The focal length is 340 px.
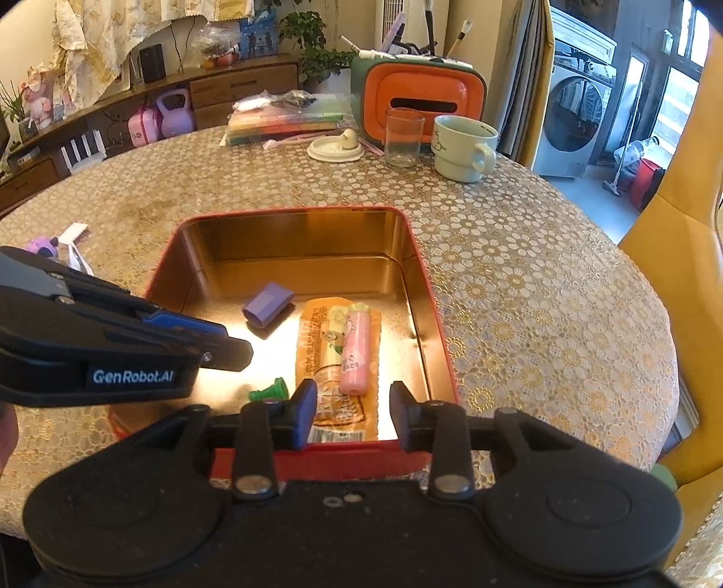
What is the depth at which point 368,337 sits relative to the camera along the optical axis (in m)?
0.202

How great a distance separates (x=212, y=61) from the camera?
1186 millimetres

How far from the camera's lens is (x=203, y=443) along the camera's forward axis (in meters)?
0.073

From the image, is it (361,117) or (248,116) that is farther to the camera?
(248,116)

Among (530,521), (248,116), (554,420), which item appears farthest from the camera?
(248,116)

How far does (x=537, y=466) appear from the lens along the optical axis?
0.056m

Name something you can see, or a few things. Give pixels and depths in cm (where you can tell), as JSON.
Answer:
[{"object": "pink plastic tube", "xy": [355, 355], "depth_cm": 19.2}, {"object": "little green peg", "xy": [270, 390]}, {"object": "red metal box", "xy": [434, 312], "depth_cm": 18.7}]

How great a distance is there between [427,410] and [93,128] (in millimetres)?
2097

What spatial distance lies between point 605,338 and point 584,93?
187.8cm

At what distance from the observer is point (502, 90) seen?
1088mm

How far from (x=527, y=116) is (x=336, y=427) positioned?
1.478 metres

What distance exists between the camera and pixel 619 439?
18.9cm

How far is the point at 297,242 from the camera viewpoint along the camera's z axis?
0.275m

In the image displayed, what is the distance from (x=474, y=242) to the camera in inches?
13.09

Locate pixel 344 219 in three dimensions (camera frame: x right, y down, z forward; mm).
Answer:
(-8, -71, 260)

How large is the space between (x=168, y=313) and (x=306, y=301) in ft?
0.419

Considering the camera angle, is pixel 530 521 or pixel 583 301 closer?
pixel 530 521

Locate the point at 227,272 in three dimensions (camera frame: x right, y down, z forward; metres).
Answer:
(-0.112, -0.032, 0.281)
